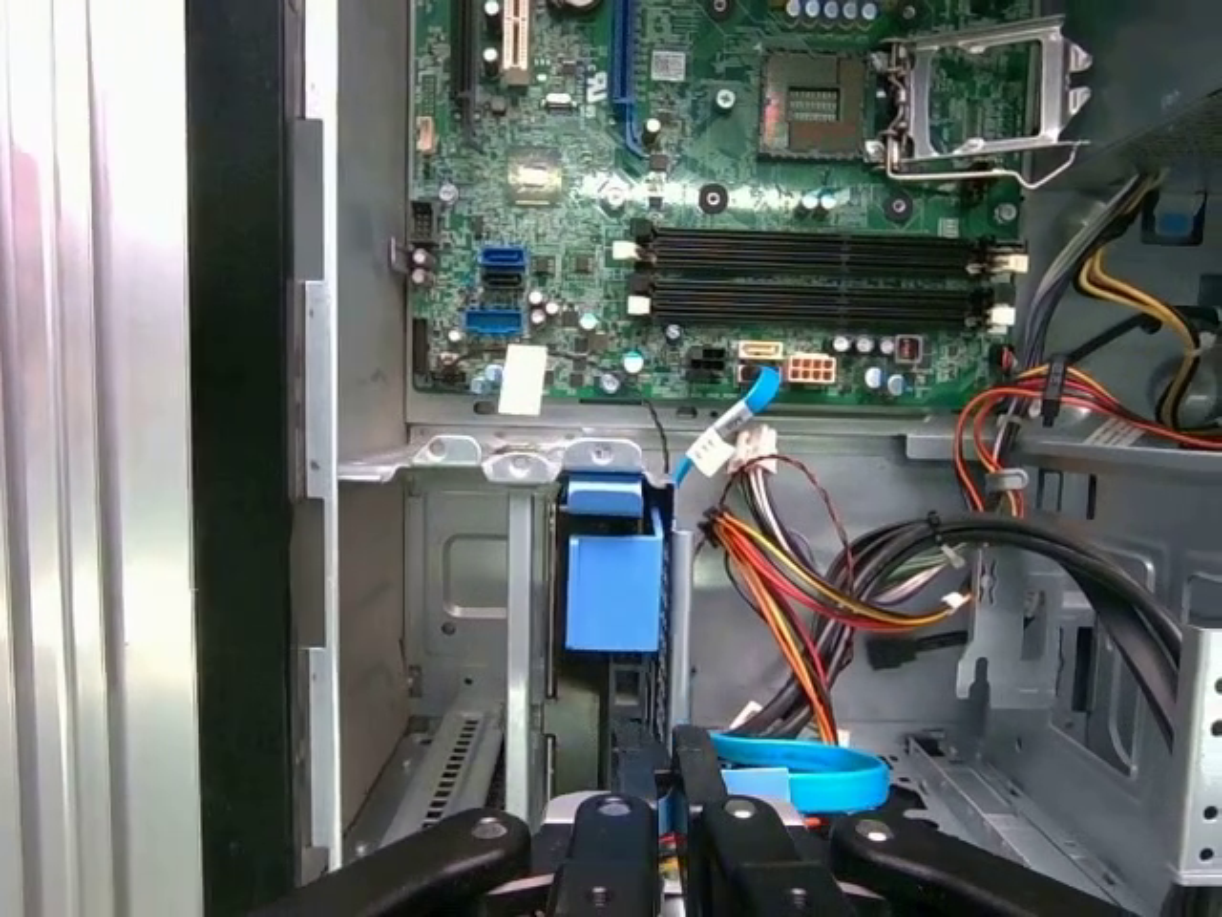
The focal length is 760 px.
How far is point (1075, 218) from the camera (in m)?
0.312
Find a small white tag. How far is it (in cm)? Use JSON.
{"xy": [524, 362], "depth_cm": 24.8}
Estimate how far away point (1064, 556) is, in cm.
24.0
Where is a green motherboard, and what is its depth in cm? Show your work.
Location: (646, 190)
Edge pixels: (411, 194), (1020, 205)
Size in the image = √((1020 - 411)² + (205 - 194)²) = 609 px
Physical size ≈ 24.4 cm
Distance = focal length · physical size / size in the image = 760 · 24.4 / 609 = 30.4 cm
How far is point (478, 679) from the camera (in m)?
0.327
